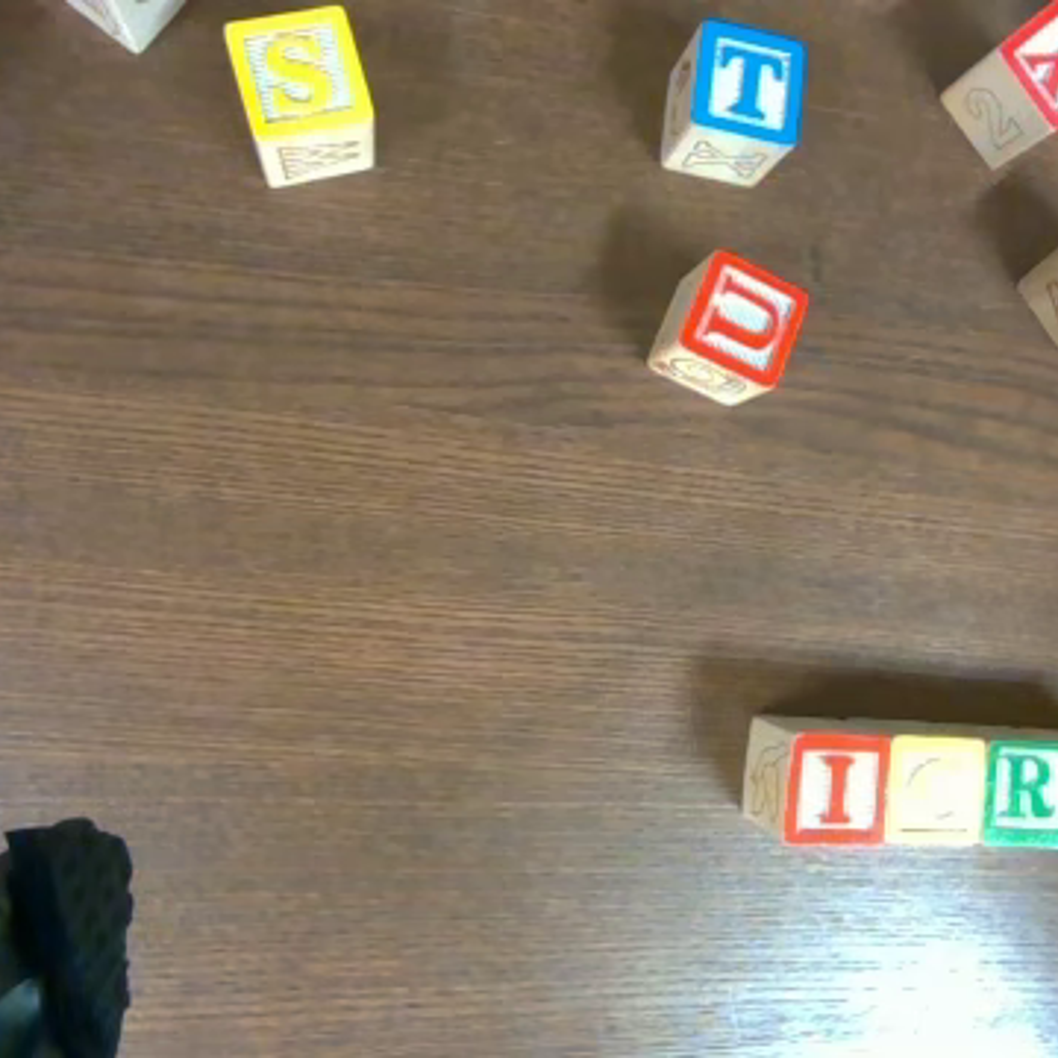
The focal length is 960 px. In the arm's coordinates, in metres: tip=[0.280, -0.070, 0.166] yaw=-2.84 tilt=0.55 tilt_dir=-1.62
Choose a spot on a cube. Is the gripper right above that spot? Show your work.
Cube: pixel (736, 83)
Spot straight below the gripper: (460, 685)
Gap right in the picture ≈ 0.069 m
Gap up in the picture ≈ 0.166 m
Picture right, in the arm's axes = (cos(yaw), sin(yaw)) = (cos(-2.84), sin(-2.84)) = (-0.955, -0.297)
Picture up, in the arm's axes = (-sin(yaw), cos(yaw)) = (0.297, -0.955)
Move = gap right * picture right + gap up * picture up = 0.069 * (-0.955, -0.297) + 0.166 * (0.297, -0.955) = (-0.017, -0.179) m
Goal = tip + move = (0.280, -0.070) + (-0.017, -0.179) = (0.263, -0.249) m
Length of the move = sqrt((-0.017)^2 + (-0.179)^2) = 0.180 m
Lined up (within 0.02 m)? 0.180 >= 0.02, so no
